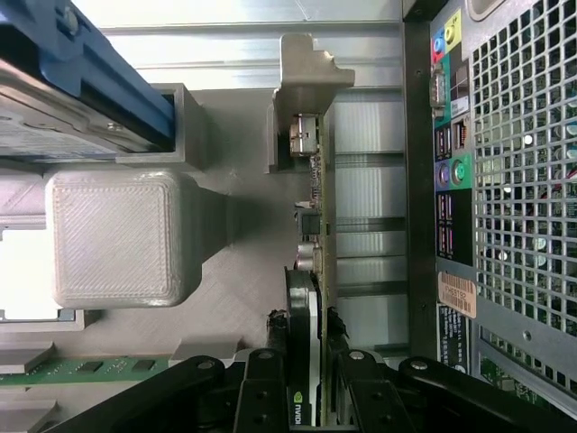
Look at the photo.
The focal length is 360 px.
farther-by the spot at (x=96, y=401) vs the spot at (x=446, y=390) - 13 centimeters
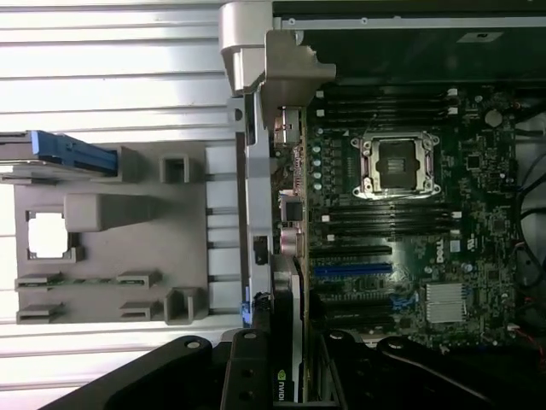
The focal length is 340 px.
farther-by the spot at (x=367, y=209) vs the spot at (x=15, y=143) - 14 centimeters
